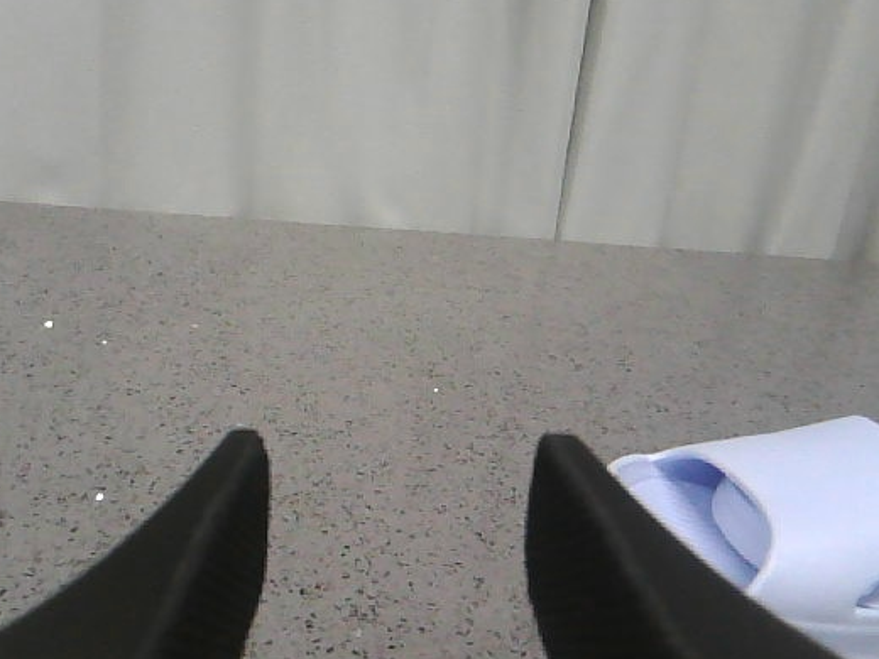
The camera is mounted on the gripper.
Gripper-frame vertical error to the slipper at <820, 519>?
10.7 cm down.
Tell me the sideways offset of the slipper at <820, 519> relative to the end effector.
13.8 cm right.
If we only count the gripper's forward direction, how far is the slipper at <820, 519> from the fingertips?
12.9 cm.
